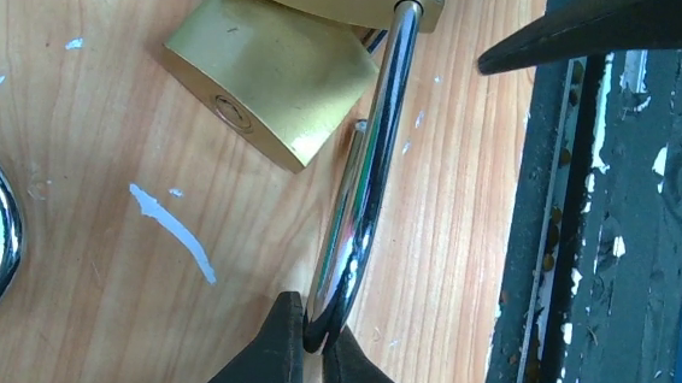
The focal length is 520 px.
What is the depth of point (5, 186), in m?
0.119
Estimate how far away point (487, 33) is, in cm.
18.1
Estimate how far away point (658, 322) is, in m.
0.205
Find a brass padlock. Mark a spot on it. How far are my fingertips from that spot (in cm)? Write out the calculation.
Where the fingertips would meet: pixel (319, 321), depth ≈ 14.9 cm
Brass padlock: pixel (272, 64), depth ≈ 13.6 cm
Forward = object depth - fingertip depth = 13.6 - 14.9 = -1.3 cm
Right of the fingertips ≈ -1.2 cm
Down from the fingertips ≈ -6.9 cm
Straight-line distance = √(forward² + right² + down²) = √((-1.3)² + (-1.2)² + (-6.9)²) = 7.1 cm
